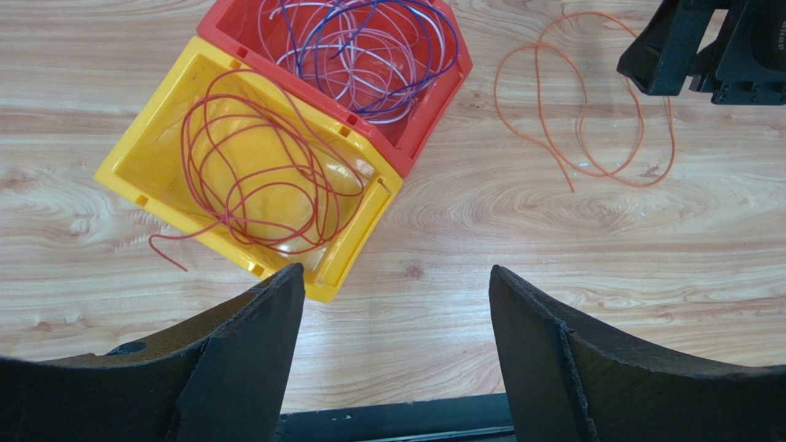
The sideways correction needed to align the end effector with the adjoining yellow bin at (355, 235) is 0.03 meters to the left.
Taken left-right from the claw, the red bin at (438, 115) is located 0.03 meters to the right.
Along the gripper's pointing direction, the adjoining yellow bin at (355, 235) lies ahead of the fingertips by 0.12 meters.
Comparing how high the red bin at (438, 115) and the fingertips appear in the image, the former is higher.
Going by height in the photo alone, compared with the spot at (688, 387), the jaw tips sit higher.
